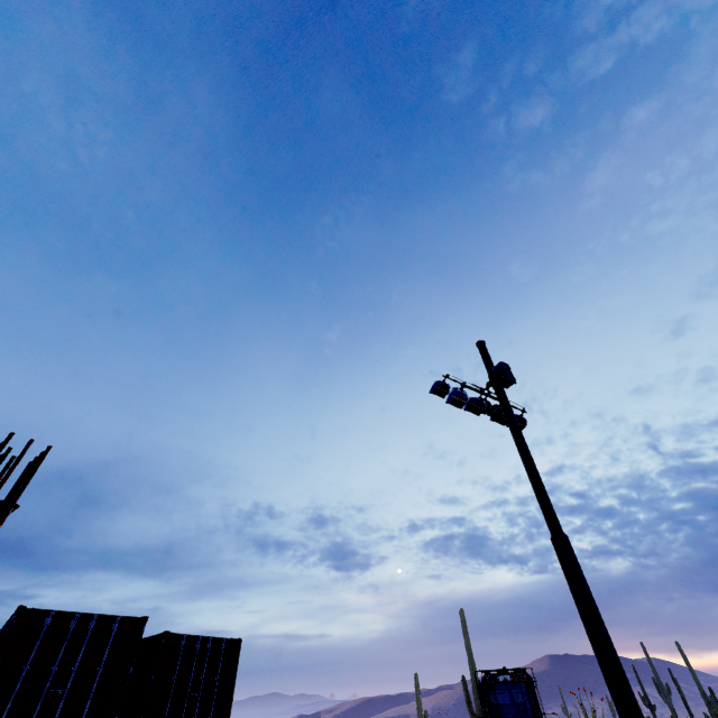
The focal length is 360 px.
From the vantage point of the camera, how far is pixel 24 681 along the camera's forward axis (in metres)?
6.62

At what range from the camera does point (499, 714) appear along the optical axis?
12891 millimetres

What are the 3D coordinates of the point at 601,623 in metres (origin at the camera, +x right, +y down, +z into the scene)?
(4.10, 4.46, 6.05)

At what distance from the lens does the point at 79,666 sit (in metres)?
7.14

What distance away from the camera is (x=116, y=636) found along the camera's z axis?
25.4 ft

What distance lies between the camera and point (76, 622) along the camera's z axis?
24.5 ft

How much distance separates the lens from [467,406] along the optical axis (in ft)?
31.5

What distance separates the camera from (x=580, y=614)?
20.6 ft

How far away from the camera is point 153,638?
9.78m

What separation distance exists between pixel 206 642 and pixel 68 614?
4208 millimetres

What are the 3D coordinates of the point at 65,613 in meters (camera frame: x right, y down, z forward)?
(-6.09, 5.28, 7.45)

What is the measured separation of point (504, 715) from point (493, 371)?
12756mm

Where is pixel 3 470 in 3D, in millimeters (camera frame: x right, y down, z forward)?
(-4091, 1286, 4137)

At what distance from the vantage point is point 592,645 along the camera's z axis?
235 inches
